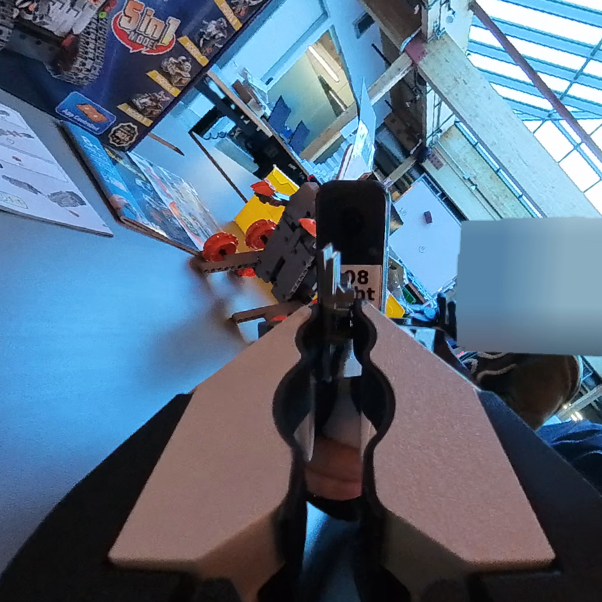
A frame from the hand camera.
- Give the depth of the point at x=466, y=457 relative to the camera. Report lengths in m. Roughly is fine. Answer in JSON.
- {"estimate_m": 0.07}
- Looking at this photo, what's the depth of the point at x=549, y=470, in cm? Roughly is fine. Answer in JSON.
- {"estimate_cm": 7}
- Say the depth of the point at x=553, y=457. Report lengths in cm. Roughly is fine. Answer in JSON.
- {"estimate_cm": 7}
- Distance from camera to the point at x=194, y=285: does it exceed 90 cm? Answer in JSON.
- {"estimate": false}
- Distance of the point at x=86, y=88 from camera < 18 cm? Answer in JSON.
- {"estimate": false}
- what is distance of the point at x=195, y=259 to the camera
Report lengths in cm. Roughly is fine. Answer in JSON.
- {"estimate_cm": 47}
